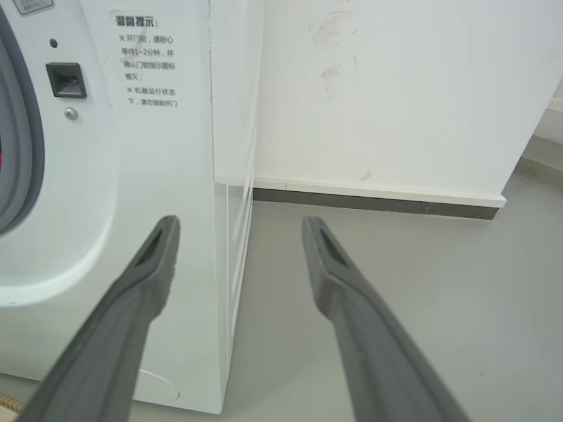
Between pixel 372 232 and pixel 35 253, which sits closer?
pixel 35 253

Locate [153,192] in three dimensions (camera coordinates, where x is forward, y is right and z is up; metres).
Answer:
(0.212, -0.091, 0.014)

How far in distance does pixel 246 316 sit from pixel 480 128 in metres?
0.690

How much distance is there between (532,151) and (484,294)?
0.800m

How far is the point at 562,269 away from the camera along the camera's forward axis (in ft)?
2.667

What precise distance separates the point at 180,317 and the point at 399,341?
276mm

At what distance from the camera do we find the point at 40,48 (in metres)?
0.173

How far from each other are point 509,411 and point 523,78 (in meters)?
0.652

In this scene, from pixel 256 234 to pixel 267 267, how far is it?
4.50 inches

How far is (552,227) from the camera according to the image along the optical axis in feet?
3.118

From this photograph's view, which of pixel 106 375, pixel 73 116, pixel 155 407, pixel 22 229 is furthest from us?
pixel 155 407

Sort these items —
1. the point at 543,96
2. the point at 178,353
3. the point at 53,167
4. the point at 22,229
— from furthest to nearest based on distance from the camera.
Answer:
the point at 543,96
the point at 178,353
the point at 22,229
the point at 53,167

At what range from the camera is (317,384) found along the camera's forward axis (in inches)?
20.87

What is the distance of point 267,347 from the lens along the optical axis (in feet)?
1.878

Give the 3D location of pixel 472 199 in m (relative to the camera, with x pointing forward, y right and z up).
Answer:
(0.892, 0.499, 0.032)

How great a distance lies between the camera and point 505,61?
0.703m

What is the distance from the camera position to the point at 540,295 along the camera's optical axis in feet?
2.424

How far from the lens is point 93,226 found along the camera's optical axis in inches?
9.92

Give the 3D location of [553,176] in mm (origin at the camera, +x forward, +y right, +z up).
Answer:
(1160, 918, 118)

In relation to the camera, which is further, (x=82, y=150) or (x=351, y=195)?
(x=351, y=195)

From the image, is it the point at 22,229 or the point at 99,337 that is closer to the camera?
the point at 99,337

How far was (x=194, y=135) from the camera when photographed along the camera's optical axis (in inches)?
7.40

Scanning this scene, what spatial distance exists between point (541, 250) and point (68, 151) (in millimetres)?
1050
